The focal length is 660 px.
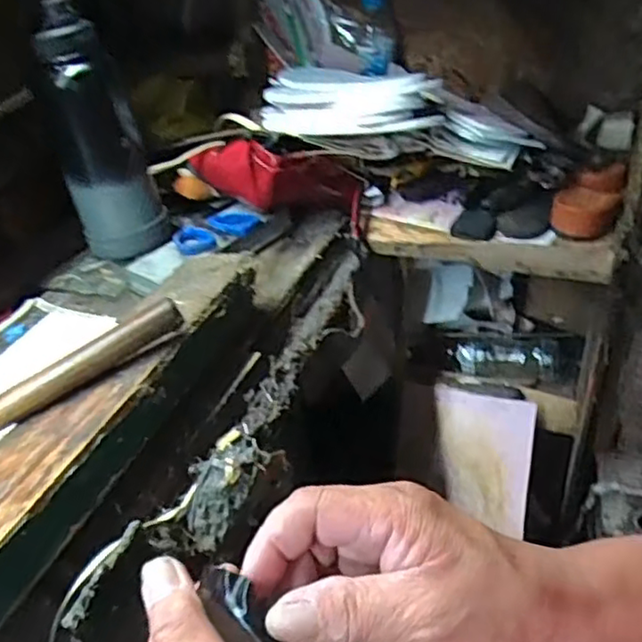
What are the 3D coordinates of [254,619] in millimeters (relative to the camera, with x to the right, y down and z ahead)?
(-27, 122, 267)

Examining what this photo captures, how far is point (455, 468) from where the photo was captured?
0.868m

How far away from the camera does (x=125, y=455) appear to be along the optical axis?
0.453m

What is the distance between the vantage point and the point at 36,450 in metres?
0.432

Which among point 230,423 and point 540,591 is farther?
point 230,423

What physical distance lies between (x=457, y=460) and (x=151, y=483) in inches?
19.82

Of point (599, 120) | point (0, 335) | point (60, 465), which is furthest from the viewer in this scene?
point (599, 120)

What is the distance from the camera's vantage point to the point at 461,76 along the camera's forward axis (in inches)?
35.44

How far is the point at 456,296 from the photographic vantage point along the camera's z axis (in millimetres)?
855

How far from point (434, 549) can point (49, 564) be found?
0.253 m

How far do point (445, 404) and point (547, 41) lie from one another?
0.479 metres

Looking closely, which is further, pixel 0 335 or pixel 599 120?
pixel 599 120

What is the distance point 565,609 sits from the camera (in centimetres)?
27.7

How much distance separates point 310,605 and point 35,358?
0.442 metres

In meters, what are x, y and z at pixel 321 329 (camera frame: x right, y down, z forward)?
(0.000, 0.009, 0.655)

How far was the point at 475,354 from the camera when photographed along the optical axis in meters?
0.899

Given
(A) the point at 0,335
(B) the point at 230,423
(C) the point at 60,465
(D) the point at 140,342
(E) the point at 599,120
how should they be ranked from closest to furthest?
(C) the point at 60,465 → (D) the point at 140,342 → (B) the point at 230,423 → (A) the point at 0,335 → (E) the point at 599,120

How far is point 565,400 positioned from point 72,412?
61.4 centimetres

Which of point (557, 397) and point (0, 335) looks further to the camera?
point (557, 397)

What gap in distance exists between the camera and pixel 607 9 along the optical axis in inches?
30.16

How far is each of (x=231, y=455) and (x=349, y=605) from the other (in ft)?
0.854

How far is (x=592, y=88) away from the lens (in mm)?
915

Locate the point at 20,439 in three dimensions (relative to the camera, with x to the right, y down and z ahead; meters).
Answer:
(-0.208, 0.082, 0.448)
